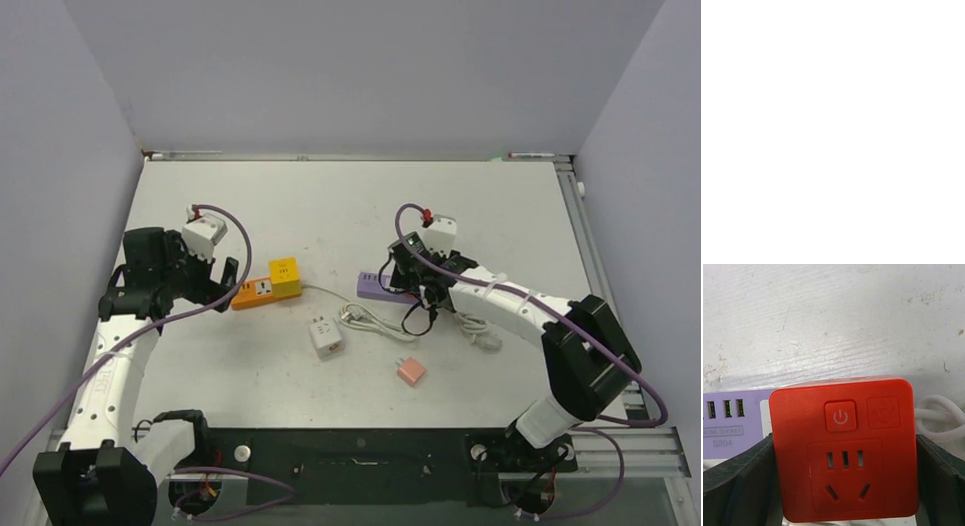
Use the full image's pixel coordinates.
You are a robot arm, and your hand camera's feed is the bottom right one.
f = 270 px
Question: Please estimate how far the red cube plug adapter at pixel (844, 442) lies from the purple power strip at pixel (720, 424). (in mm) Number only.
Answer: 127

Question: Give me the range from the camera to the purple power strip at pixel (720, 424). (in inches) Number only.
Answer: 7.6

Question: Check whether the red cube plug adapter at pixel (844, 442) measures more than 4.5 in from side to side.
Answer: no

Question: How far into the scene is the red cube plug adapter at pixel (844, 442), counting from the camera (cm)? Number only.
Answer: 10.8

